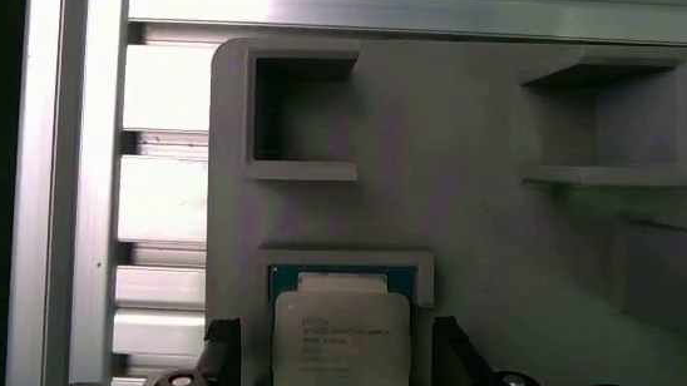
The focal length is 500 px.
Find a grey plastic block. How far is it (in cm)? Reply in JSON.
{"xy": [616, 109], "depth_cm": 16.1}
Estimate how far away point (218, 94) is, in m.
0.174
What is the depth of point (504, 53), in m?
0.175
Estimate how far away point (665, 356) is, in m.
0.172
